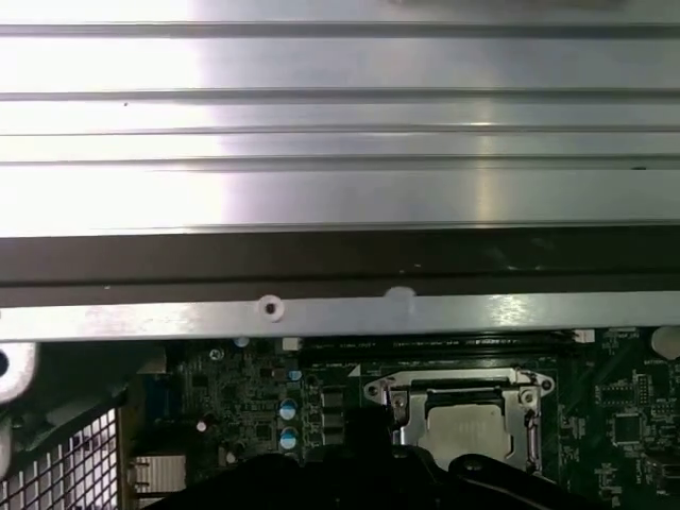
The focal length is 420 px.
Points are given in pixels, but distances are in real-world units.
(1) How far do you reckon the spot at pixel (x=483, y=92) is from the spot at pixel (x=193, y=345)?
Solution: Approximately 0.22 m.
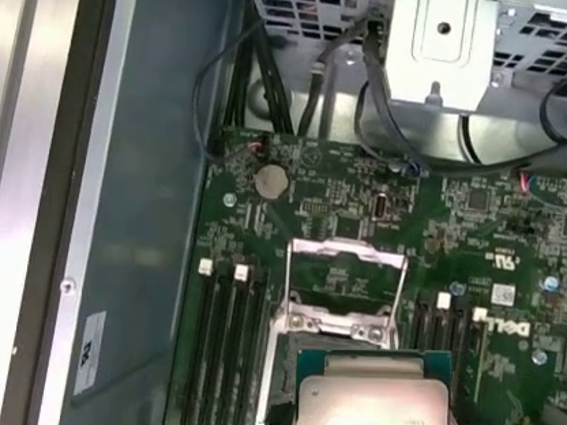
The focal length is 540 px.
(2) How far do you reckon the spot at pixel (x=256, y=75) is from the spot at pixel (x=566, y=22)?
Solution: Approximately 0.18 m.
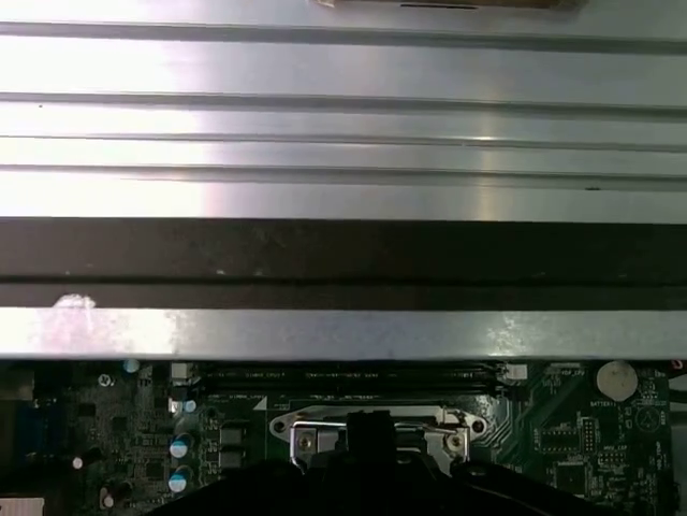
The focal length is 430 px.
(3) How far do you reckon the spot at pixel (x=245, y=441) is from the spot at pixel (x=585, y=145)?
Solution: Approximately 0.24 m.
